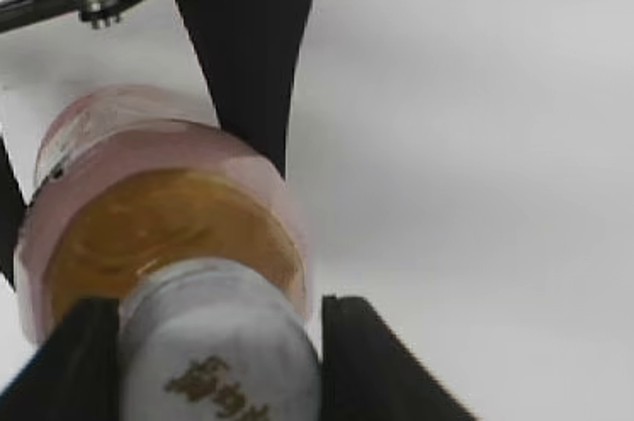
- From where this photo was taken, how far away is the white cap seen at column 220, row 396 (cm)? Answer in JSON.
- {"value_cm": 10.8}
